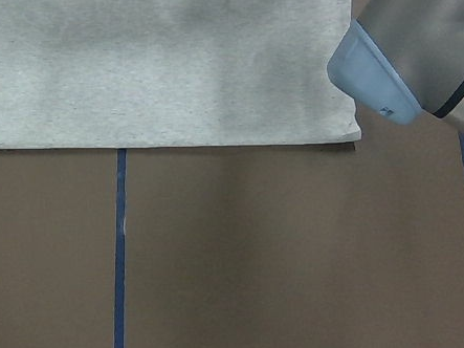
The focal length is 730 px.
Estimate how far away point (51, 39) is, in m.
0.884
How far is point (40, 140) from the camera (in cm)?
83.9
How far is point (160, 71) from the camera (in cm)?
87.5
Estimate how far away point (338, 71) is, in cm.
53.9
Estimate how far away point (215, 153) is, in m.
0.846
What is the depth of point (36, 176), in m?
0.831
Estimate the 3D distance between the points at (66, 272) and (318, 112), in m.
0.340
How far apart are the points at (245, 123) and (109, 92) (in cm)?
16.3
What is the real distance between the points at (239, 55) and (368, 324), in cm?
33.4
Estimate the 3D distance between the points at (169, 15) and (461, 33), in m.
0.429
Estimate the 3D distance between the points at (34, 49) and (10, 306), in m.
0.299
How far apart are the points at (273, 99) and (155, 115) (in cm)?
14.1
